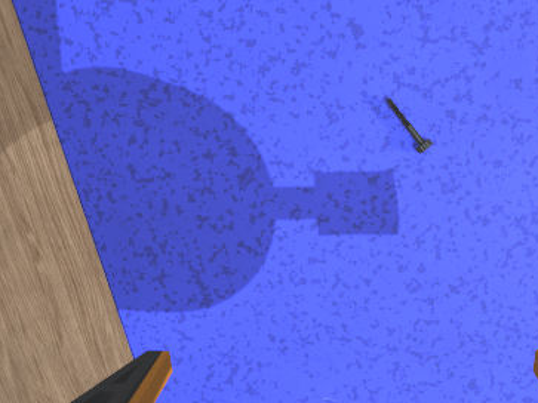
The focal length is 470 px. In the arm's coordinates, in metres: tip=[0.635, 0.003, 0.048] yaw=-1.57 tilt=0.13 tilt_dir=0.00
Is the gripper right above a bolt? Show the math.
Bolt: pixel (411, 129)
Spot straight below the gripper: (348, 263)
Offset right in the picture ≈ 0.028 m
Offset up in the picture ≈ 0.062 m
Picture right, in the arm's axes = (cos(yaw), sin(yaw)) = (cos(-1.57), sin(-1.57)) = (0.001, -1.000)
Picture up, in the arm's axes = (-sin(yaw), cos(yaw)) = (1.000, 0.001)
Move = offset right × picture right + offset up × picture up = 0.028 × (0.001, -1.000) + 0.062 × (1.000, 0.001) = (0.062, -0.028) m
Target = tip + move = (0.635, 0.003) + (0.062, -0.028) = (0.697, -0.025) m
Distance to move = √(0.062² + (-0.028)²) = 0.068 m
Lined up (within 0.02 m)? 0.068 ≥ 0.02, so no
